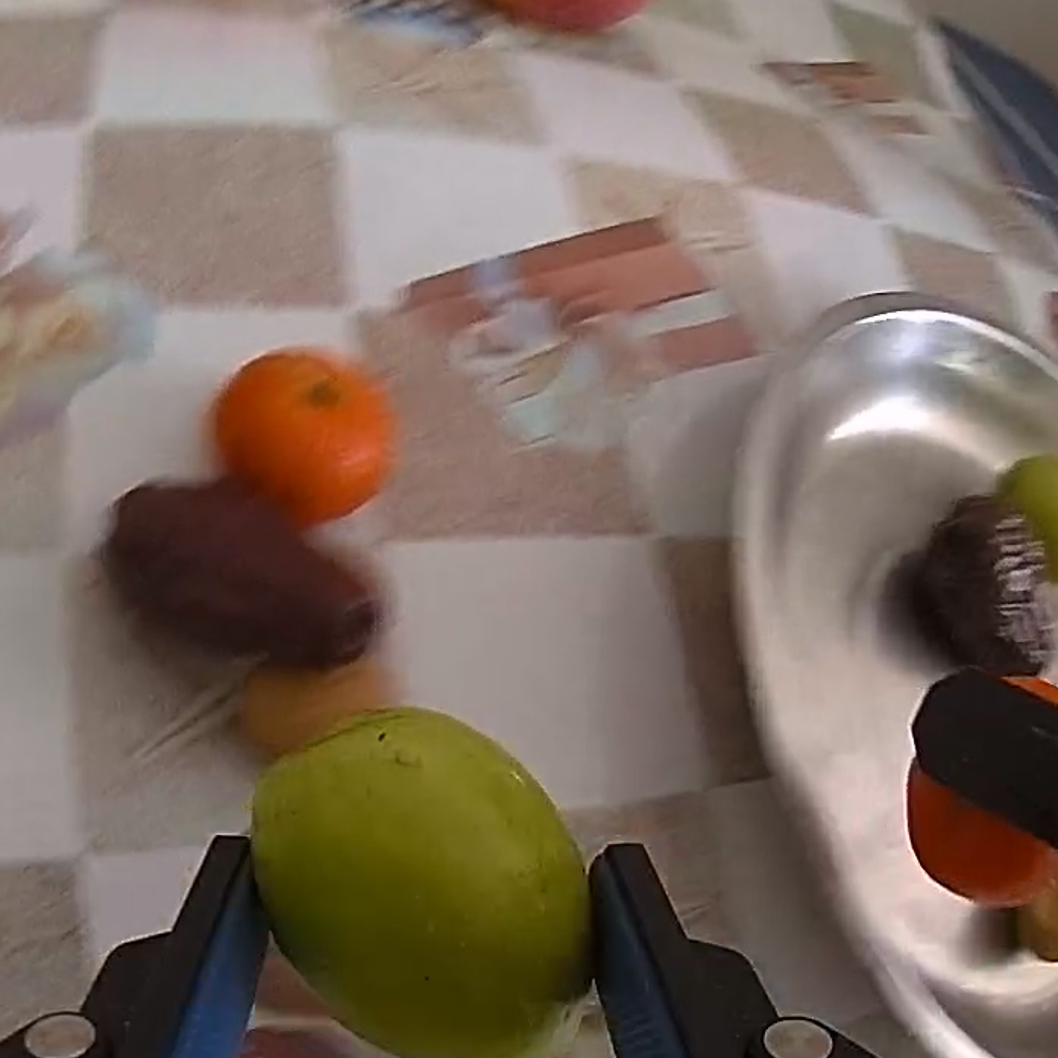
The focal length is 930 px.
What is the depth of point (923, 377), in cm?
24.5
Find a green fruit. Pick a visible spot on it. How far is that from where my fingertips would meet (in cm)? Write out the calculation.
Where the fingertips would meet: at (413, 858), depth ~ 13.1 cm
Green fruit: at (421, 879), depth ~ 9.9 cm
Forward = object depth - fingertip depth = 9.9 - 13.1 = -3.2 cm
Right of the fingertips ~ 0.1 cm
Down from the fingertips ~ -0.6 cm
Straight-line distance = sqrt(forward**2 + right**2 + down**2) = sqrt((-3.2)**2 + 0.1**2 + (-0.6)**2) = 3.3 cm
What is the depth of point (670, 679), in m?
0.203
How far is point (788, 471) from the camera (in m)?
0.218
